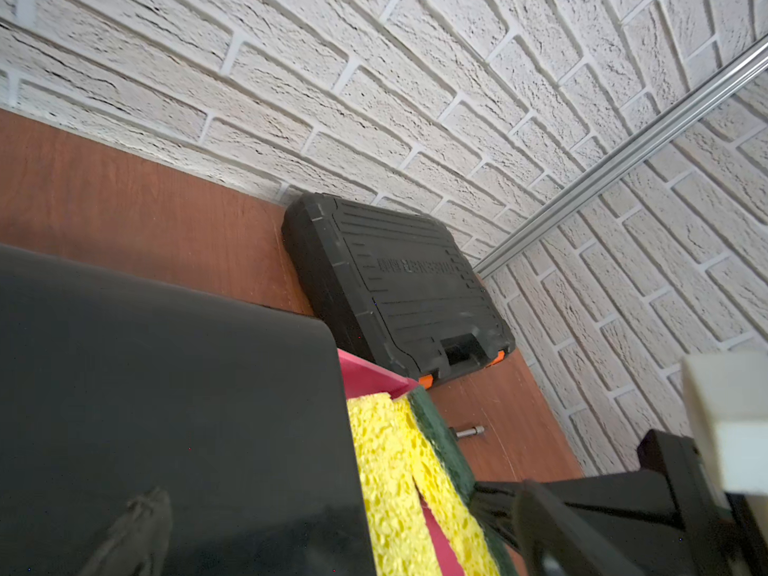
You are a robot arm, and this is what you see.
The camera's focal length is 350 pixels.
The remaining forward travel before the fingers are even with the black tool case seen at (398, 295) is 34.2 centimetres.
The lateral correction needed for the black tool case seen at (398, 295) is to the right.
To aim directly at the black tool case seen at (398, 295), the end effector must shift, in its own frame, down.
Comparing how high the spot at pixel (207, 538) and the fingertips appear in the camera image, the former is lower.
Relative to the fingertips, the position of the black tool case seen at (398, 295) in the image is higher.
